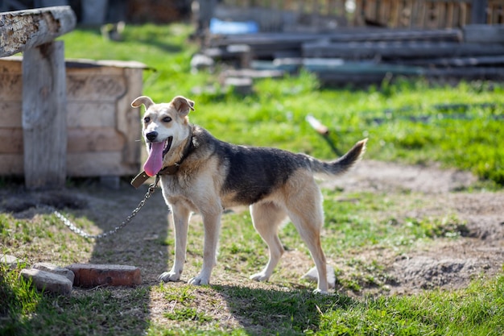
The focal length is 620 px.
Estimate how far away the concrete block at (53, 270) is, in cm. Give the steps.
Edge pixels: (33, 264), (74, 279)
Actual span ≈ 35.5 cm
Span in the image = √((74 − 33)² + (279 − 264)²) = 44 px
Depth = focal length × actual span / span in the image = 620 × 35.5 / 44 = 500.2 cm
